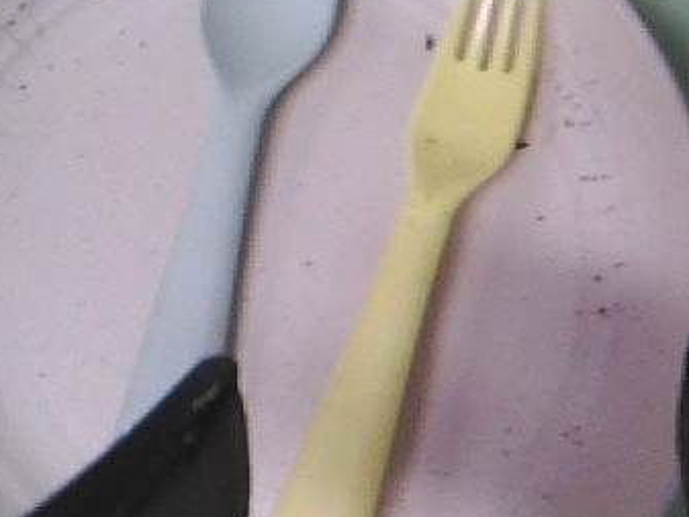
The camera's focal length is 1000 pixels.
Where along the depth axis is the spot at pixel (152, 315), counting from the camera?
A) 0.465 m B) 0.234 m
B
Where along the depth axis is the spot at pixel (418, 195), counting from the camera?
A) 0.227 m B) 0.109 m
A
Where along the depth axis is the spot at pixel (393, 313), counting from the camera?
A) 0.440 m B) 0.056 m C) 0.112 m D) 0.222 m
D
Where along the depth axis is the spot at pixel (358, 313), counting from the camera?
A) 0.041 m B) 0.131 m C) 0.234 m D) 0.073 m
C
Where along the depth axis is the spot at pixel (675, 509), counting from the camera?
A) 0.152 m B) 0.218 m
B
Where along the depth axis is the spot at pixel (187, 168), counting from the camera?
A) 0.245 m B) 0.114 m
A
